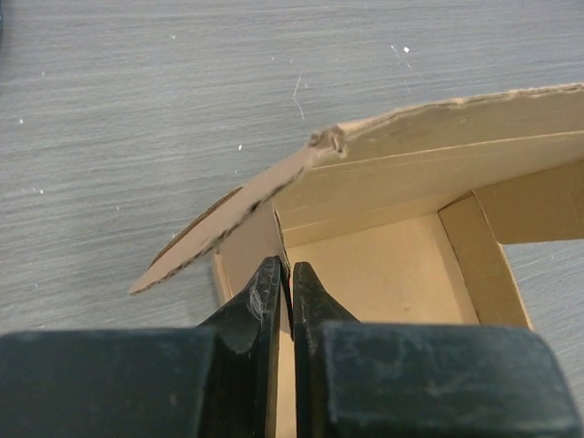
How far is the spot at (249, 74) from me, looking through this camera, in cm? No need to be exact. 42 centimetres
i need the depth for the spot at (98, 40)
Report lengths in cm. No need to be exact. 38 centimetres
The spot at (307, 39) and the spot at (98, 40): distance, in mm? 229 millimetres
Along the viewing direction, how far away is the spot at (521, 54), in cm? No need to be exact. 53 centimetres
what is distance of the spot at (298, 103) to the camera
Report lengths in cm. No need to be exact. 42 centimetres
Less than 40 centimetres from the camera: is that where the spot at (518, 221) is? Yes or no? Yes
